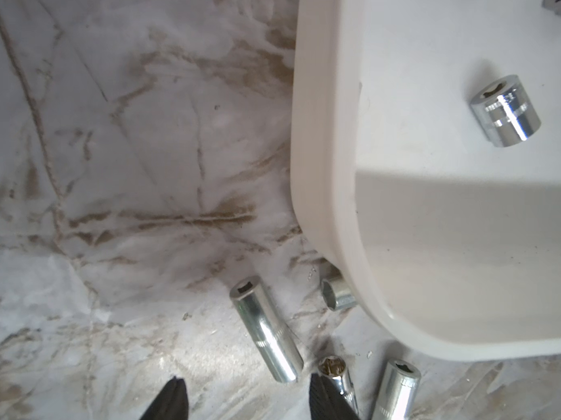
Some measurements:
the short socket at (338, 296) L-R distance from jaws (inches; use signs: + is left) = -1.6
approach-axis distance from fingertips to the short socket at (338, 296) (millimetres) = 39
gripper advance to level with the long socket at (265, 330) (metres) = 0.030
